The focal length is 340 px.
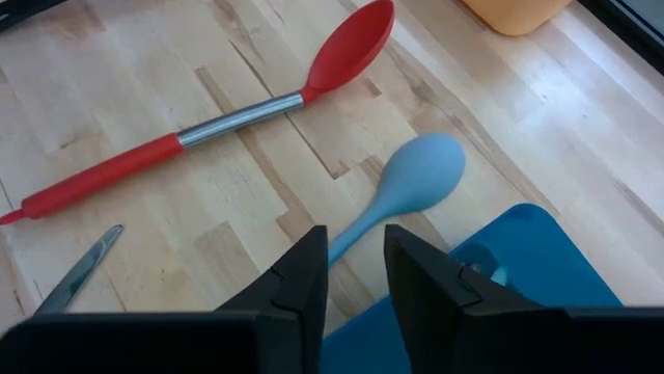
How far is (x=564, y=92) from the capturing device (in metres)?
0.333

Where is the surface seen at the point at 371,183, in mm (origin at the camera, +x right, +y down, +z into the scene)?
(34, -2, 280)

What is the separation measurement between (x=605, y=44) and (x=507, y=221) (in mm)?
279

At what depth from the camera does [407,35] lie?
33.8 cm

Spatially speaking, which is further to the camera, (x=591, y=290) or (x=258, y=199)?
(x=258, y=199)

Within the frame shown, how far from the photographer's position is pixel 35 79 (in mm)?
283

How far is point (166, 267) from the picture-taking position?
24.3 cm

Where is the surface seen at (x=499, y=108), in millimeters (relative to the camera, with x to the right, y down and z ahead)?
(161, -73, 319)

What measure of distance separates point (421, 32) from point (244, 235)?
0.263m

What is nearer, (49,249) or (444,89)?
(49,249)

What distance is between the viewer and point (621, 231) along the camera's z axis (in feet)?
0.946

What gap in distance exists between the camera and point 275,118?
29.2 cm

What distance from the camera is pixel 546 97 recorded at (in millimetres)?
330

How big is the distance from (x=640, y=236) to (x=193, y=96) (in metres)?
0.404

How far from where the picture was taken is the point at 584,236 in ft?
0.930

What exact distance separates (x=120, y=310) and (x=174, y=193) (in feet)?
0.290

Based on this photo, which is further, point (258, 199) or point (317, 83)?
point (317, 83)

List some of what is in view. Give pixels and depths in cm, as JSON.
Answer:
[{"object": "blue tray", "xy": [518, 282], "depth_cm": 26.0}]
